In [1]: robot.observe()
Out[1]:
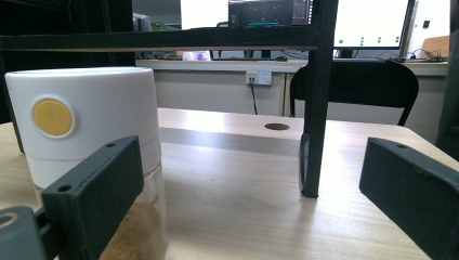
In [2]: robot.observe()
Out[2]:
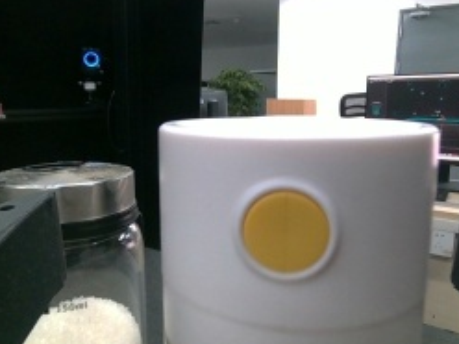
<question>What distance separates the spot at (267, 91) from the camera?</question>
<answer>479.1 centimeters</answer>
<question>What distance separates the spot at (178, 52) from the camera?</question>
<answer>152.4 centimeters</answer>
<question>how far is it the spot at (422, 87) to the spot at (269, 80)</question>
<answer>317.5 centimeters</answer>
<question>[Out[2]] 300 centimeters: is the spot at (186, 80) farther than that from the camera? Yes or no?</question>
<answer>no</answer>
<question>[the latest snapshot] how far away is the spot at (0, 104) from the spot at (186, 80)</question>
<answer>63.9 centimeters</answer>
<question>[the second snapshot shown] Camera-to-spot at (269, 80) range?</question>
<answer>470.2 centimeters</answer>
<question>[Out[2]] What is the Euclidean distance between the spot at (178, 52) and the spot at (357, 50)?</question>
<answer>270.1 centimeters</answer>
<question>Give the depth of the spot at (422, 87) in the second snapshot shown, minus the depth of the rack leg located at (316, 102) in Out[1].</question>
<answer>138.9 centimeters</answer>
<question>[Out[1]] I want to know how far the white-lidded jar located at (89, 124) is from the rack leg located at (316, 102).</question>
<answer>20.4 centimeters</answer>
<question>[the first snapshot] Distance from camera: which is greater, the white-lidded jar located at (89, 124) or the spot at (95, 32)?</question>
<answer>the spot at (95, 32)</answer>
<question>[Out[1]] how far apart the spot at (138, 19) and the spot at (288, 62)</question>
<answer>133.4 centimeters</answer>
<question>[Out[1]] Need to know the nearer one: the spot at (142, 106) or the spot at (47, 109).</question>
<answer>the spot at (47, 109)</answer>
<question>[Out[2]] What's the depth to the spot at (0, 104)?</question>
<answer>123.5 centimeters</answer>
